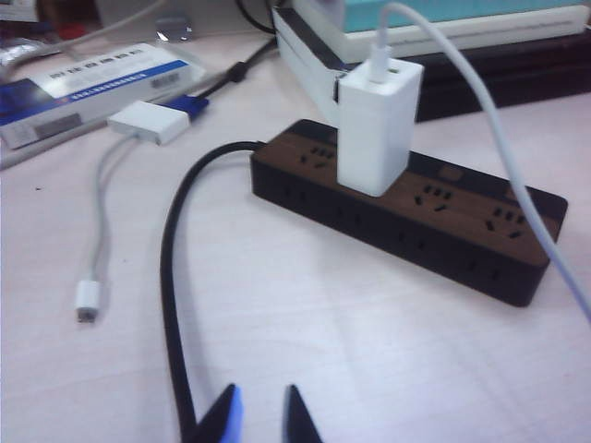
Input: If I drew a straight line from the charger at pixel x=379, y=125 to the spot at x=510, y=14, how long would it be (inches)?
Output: 10.5 inches
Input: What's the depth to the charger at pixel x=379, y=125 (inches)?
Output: 9.0 inches
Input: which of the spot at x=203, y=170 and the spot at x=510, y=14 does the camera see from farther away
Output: the spot at x=510, y=14
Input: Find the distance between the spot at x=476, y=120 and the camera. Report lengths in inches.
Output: 15.4 inches
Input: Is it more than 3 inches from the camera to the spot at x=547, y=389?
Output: yes
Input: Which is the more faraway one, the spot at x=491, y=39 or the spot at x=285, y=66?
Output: the spot at x=285, y=66
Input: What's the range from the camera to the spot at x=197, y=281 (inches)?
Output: 10.0 inches
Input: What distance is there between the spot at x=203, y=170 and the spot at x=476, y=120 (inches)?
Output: 10.0 inches
